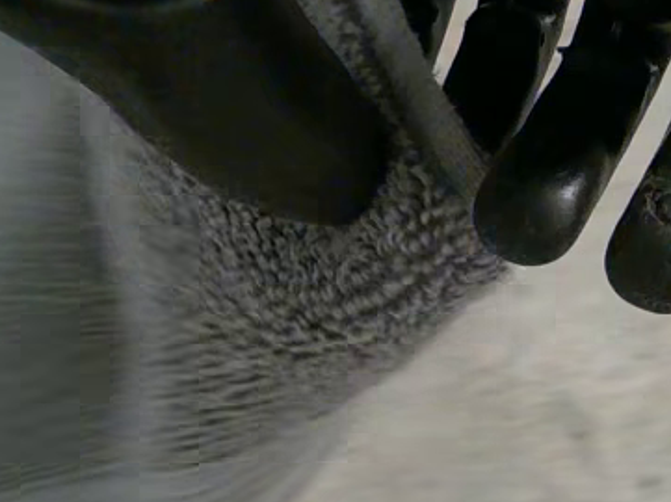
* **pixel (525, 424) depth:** 549 millimetres
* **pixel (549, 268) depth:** 588 millimetres
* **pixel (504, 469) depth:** 540 millimetres
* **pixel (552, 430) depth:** 545 millimetres
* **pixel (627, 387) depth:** 550 millimetres
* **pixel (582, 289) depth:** 578 millimetres
